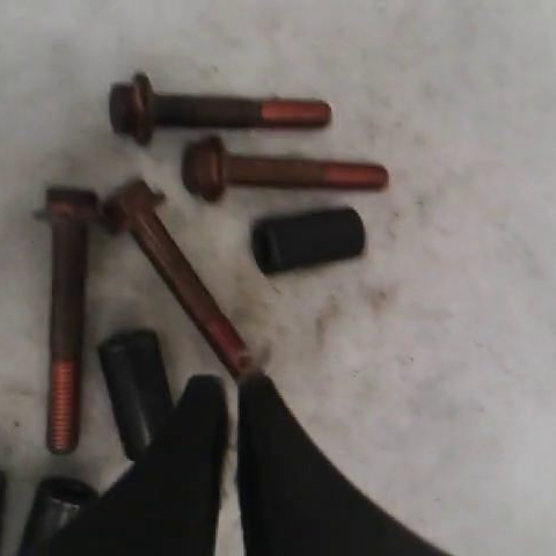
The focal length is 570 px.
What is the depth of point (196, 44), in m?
0.18
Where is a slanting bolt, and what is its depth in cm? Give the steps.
Pixel: (178, 272)
Opposite edges: (114, 191), (249, 353)
Apparent span = sqrt((249 - 114)^2 + (353 - 191)^2) = 211 px
True span ≈ 6.7 cm
Distance = focal length * true span / apparent span = 570 * 6.7 / 211 = 18.1 cm
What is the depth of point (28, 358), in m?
0.17
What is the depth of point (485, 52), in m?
0.22
